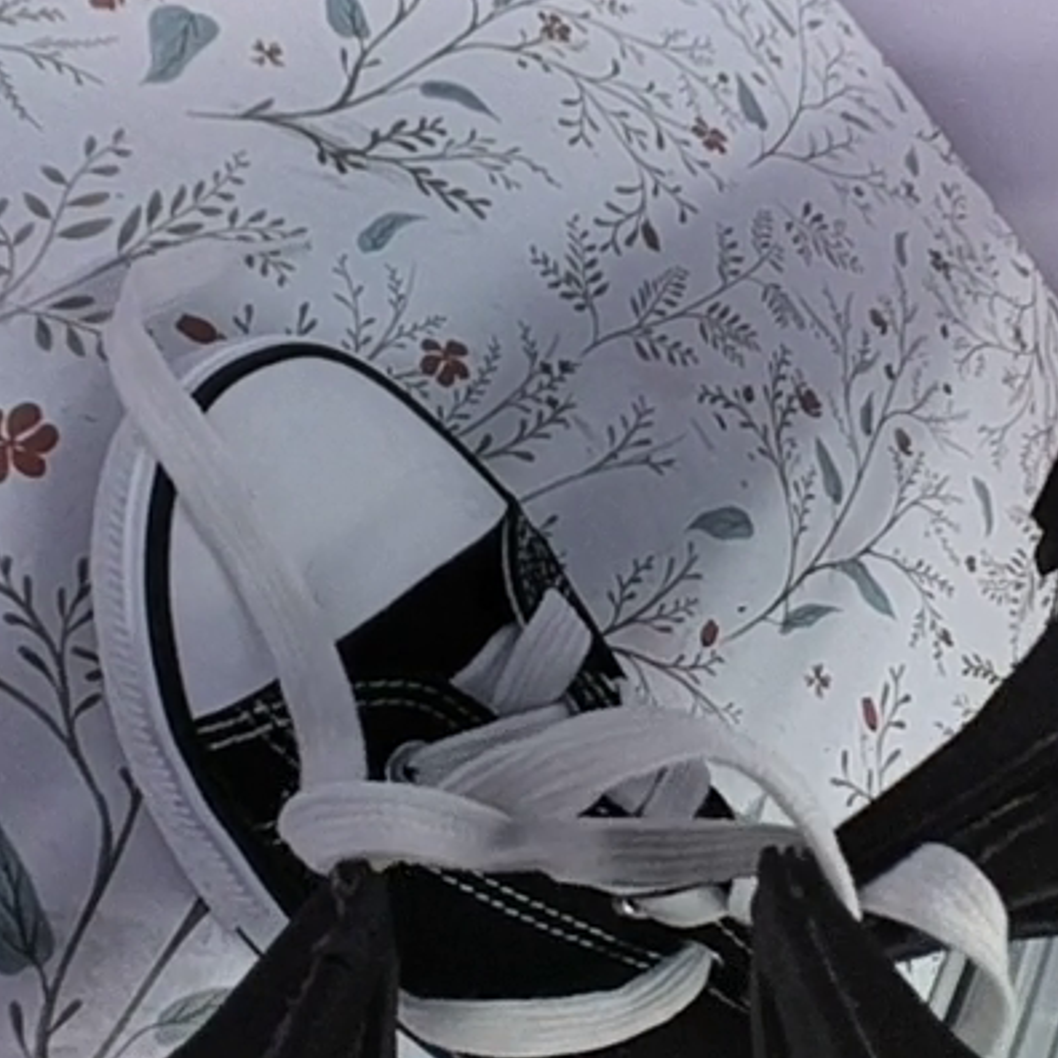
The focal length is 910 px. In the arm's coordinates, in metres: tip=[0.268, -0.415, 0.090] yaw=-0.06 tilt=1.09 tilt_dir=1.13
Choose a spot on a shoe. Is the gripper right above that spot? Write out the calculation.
Shoe: at (356, 663)
Spot straight below the gripper: (574, 900)
Offset right in the picture ≈ -0.011 m
Offset up in the picture ≈ 0.035 m
Picture right, in the arm's axes = (cos(yaw), sin(yaw)) = (cos(-0.06), sin(-0.06)) = (0.998, -0.060)
Picture up, in the arm's axes = (-sin(yaw), cos(yaw)) = (0.060, 0.998)
Move = offset right * picture right + offset up * picture up = -0.011 * (0.998, -0.060) + 0.035 * (0.060, 0.998) = (-0.009, 0.036) m
Target = tip + move = (0.268, -0.415) + (-0.009, 0.036) = (0.259, -0.379) m
Length of the move = sqrt((-0.009)^2 + 0.036^2) = 0.037 m
Lined up (within 0.02 m)? 0.037 >= 0.02, so no
